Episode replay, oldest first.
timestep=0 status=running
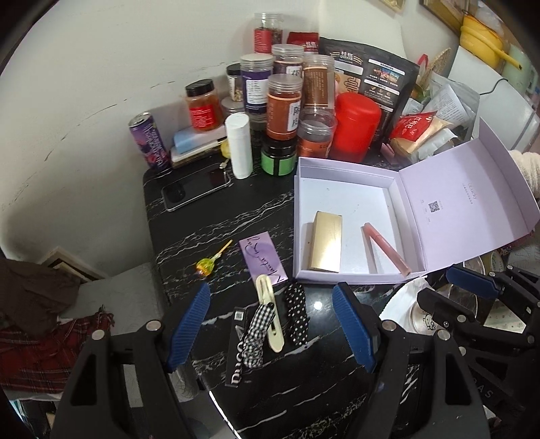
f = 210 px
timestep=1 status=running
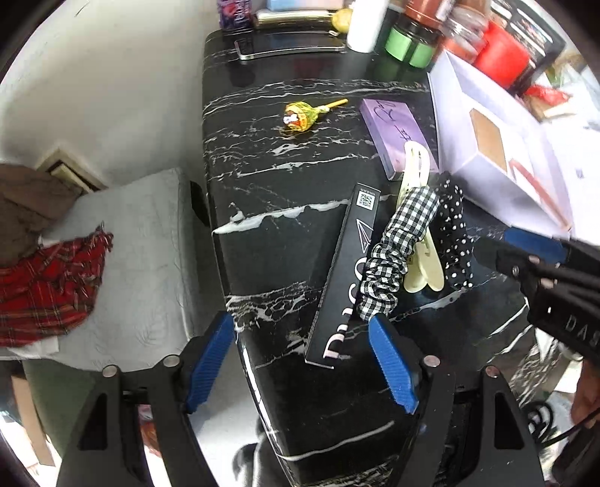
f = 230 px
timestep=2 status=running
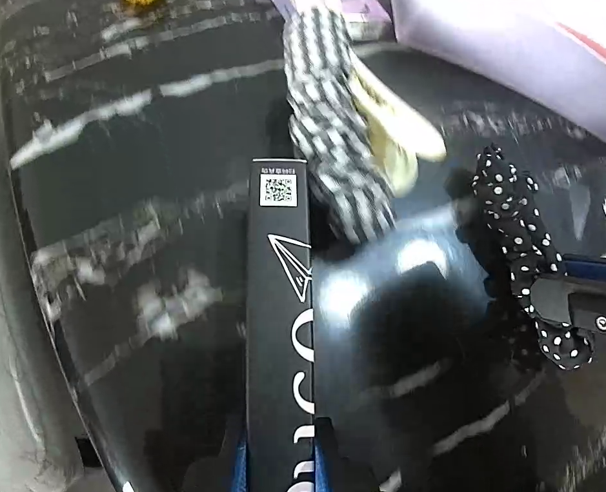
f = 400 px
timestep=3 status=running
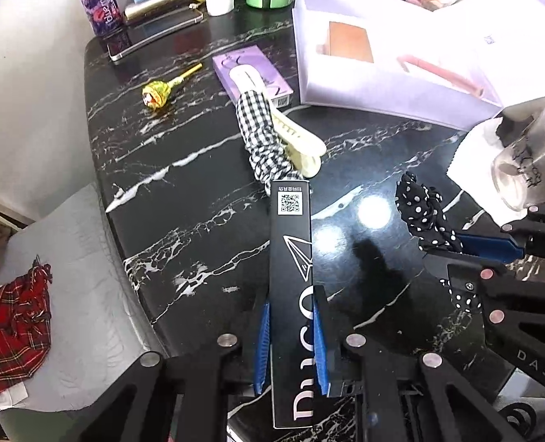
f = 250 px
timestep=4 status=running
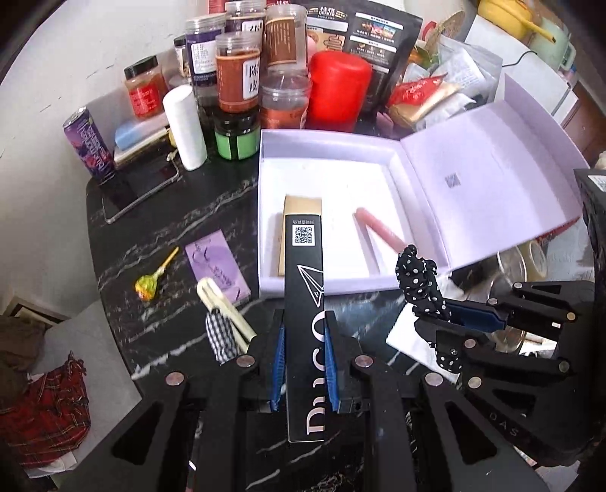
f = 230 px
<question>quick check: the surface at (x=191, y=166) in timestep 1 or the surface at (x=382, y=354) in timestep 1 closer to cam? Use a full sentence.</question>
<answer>Of the two, the surface at (x=191, y=166) in timestep 1 and the surface at (x=382, y=354) in timestep 1, the one nearest the camera is the surface at (x=382, y=354) in timestep 1.</answer>
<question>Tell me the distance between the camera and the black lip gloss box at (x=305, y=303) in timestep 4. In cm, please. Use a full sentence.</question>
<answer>The depth of the black lip gloss box at (x=305, y=303) in timestep 4 is 10.4 centimeters.</answer>
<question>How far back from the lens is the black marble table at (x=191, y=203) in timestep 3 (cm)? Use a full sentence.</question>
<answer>Relative to the camera, the black marble table at (x=191, y=203) in timestep 3 sits at a depth of 18.5 centimeters.</answer>
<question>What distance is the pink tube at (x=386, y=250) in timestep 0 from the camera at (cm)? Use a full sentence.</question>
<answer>Relative to the camera, the pink tube at (x=386, y=250) in timestep 0 sits at a depth of 29.8 centimeters.</answer>
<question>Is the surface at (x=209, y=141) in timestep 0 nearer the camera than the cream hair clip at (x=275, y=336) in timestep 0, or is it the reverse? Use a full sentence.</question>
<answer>Of the surface at (x=209, y=141) in timestep 0 and the cream hair clip at (x=275, y=336) in timestep 0, the lower depth value goes to the cream hair clip at (x=275, y=336) in timestep 0.</answer>
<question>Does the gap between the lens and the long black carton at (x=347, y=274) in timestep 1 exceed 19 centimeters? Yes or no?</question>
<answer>no</answer>
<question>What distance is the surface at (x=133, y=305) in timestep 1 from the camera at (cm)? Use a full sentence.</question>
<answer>The surface at (x=133, y=305) in timestep 1 sits 40.0 centimeters from the camera.</answer>
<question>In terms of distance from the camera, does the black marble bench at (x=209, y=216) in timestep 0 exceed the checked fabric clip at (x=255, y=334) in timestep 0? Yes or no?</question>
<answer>yes</answer>
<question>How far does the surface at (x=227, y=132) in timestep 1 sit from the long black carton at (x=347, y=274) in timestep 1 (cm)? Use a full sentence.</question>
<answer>The actual distance between the long black carton at (x=347, y=274) in timestep 1 and the surface at (x=227, y=132) in timestep 1 is close to 15.9 centimeters.</answer>
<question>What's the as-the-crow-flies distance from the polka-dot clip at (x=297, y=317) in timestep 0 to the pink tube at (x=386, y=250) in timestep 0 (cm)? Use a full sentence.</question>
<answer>The distance separating the polka-dot clip at (x=297, y=317) in timestep 0 and the pink tube at (x=386, y=250) in timestep 0 is roughly 18.0 centimeters.</answer>
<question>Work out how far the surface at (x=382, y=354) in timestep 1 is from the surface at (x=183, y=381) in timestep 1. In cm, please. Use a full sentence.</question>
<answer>The distance of the surface at (x=382, y=354) in timestep 1 from the surface at (x=183, y=381) in timestep 1 is about 8.5 centimeters.</answer>
